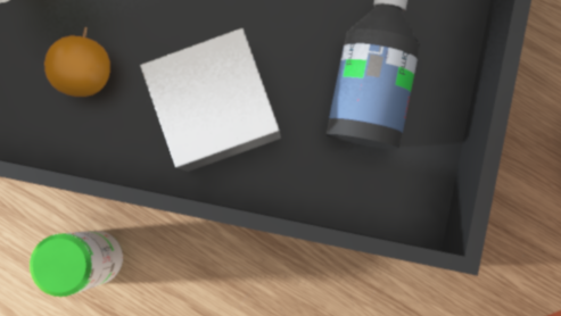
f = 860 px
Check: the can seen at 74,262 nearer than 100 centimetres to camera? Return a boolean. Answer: True
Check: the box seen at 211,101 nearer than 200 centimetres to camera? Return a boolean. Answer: True
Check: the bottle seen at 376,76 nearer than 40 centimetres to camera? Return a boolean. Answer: False
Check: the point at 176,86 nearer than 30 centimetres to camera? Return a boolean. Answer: False
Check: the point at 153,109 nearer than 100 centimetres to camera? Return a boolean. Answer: True
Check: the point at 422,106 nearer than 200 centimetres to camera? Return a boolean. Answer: True
